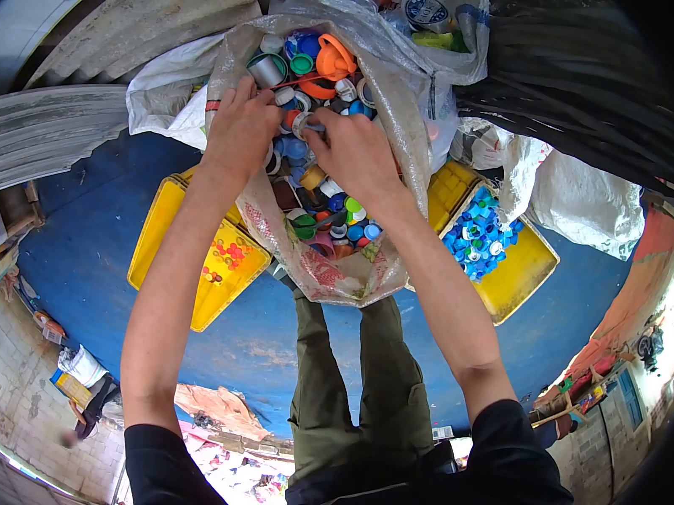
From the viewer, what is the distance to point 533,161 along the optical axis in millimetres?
393

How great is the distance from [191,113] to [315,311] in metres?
0.82

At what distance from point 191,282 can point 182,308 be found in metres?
0.03

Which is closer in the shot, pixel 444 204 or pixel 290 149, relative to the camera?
pixel 290 149

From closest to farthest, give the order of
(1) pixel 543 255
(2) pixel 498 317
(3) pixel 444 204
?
(3) pixel 444 204, (1) pixel 543 255, (2) pixel 498 317

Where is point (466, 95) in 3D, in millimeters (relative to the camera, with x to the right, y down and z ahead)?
(291, -336, 434)

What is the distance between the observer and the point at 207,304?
1135 mm

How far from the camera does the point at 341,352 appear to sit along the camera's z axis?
5.374ft

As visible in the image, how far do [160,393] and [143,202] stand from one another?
1.11m

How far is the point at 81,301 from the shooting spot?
1.47 metres

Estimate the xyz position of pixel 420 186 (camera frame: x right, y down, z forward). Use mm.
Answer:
(110, -85, 317)

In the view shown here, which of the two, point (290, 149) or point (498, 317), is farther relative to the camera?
point (498, 317)

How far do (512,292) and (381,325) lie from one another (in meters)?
0.77

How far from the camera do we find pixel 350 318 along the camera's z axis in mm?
1381

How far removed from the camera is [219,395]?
2158 millimetres

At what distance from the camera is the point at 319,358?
0.73 metres

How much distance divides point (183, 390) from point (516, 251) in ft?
10.55

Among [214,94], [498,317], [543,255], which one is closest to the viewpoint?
[214,94]

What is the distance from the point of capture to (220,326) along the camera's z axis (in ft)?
4.87

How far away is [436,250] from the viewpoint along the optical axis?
10.75 inches

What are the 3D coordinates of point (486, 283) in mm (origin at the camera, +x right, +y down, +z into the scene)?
(761, 150, 1141)

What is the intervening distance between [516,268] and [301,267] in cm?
111.2
